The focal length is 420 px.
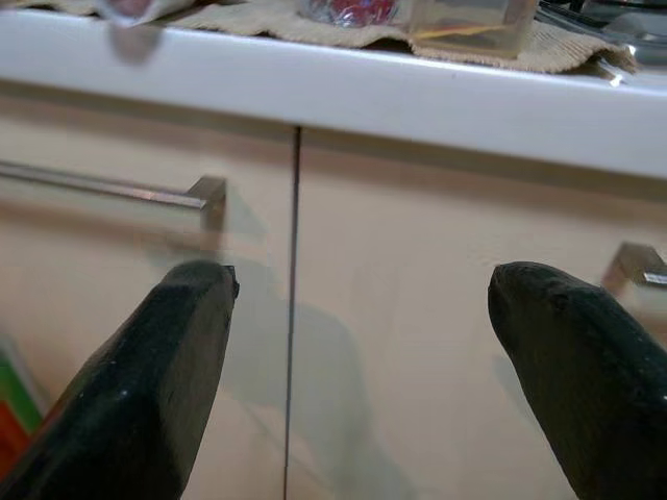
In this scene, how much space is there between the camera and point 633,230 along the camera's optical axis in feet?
0.691

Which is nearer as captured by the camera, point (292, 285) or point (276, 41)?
point (276, 41)

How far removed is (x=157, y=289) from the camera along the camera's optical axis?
0.078 metres

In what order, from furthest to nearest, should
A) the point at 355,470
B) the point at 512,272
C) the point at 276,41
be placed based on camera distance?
the point at 355,470, the point at 276,41, the point at 512,272

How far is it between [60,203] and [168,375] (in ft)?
0.880

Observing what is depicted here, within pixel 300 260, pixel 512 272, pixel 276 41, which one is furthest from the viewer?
pixel 300 260

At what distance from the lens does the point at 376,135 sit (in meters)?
0.204

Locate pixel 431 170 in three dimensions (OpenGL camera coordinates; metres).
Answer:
(0.051, 0.038, -0.214)

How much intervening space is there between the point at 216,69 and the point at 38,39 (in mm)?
92

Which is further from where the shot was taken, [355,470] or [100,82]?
[355,470]

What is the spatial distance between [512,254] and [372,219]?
0.081 metres

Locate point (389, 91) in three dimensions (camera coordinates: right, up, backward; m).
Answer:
(0.026, 0.068, -0.187)

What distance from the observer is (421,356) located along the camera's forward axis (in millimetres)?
295

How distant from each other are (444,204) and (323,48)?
100 mm

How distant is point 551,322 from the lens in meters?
0.077

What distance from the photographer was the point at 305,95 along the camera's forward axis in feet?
0.648

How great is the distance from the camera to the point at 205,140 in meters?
0.232

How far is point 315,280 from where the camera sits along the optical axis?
27.8cm

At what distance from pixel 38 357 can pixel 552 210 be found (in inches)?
18.39

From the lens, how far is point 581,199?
0.207 metres

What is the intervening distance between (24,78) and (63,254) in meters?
0.133

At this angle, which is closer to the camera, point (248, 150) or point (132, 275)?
point (248, 150)

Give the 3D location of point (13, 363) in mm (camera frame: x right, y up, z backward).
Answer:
(-324, -122, -425)
